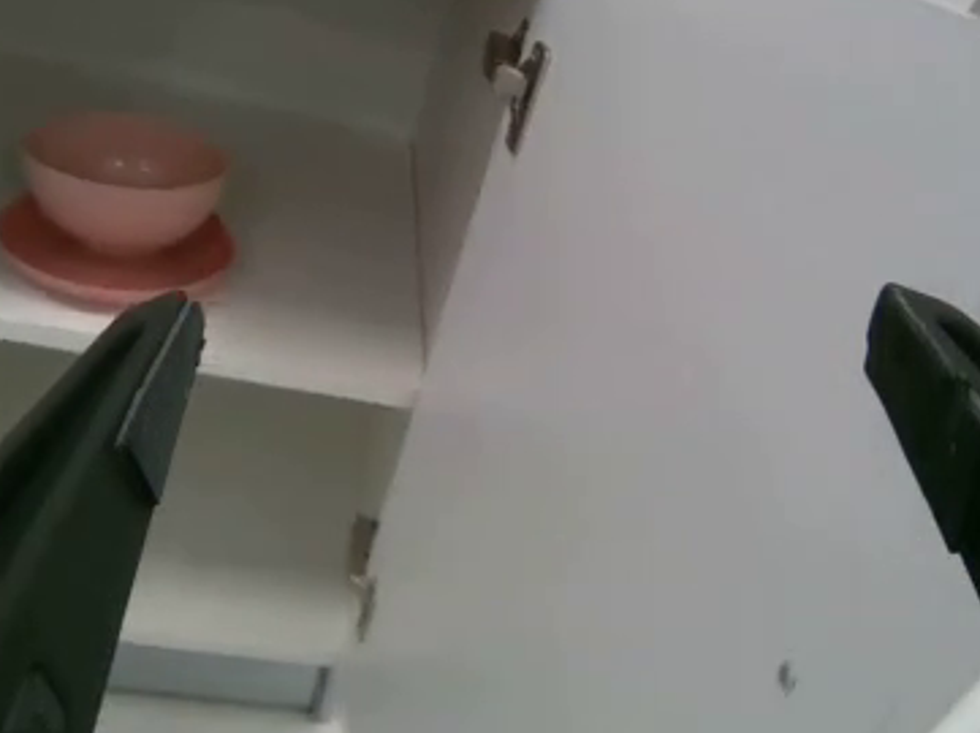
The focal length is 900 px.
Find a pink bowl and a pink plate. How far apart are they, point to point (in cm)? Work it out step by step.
Pink bowl: at (120, 213), depth ≈ 59.5 cm
Pink plate: at (104, 280), depth ≈ 58.5 cm
Offset in the image plane ≈ 4.6 cm
Depth offset = 59.5 - 58.5 = 1.0 cm
Straight-line distance = √(offset in the image plane² + depth offset²) = √(4.6² + 1.0²) = 4.7 cm
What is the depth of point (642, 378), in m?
0.343
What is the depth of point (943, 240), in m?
0.219
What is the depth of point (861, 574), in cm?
23.6
